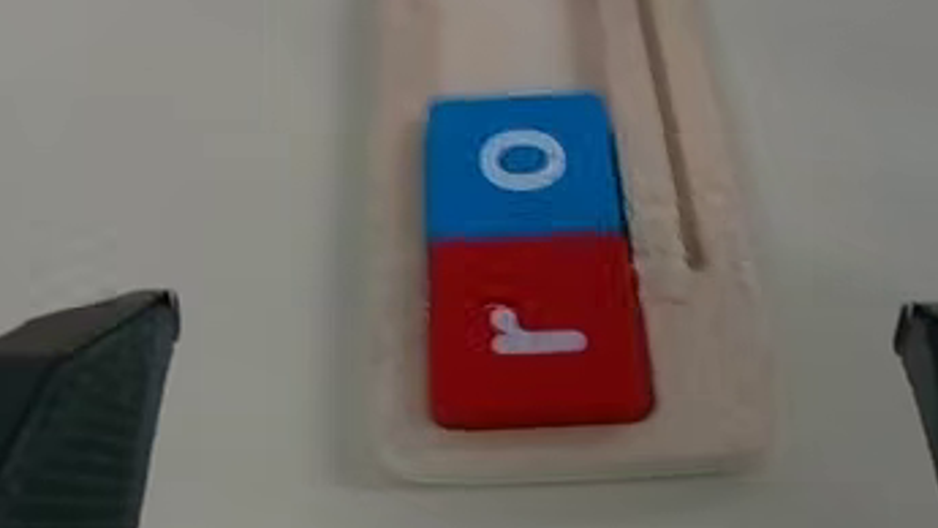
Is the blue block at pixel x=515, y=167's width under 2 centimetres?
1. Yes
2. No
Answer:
2
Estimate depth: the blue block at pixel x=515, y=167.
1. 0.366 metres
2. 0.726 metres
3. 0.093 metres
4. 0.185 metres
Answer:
4
